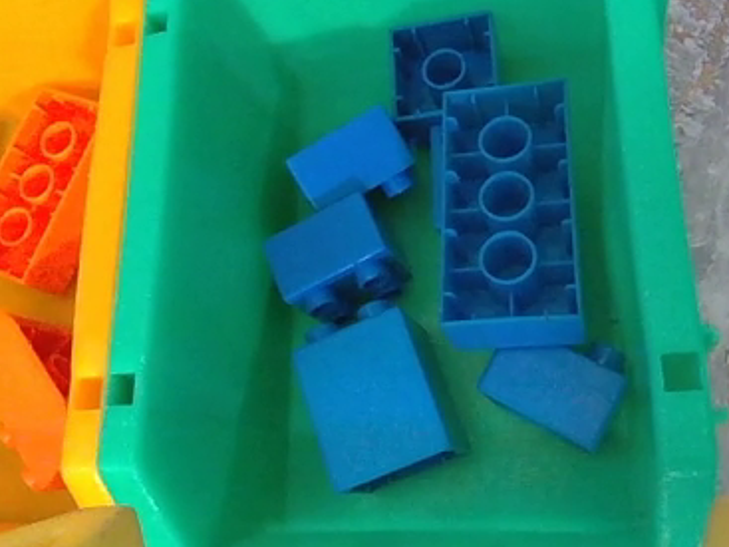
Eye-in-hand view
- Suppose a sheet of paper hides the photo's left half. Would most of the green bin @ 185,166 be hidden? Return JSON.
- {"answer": "yes"}
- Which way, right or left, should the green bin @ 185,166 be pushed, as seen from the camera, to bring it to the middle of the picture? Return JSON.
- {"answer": "right"}
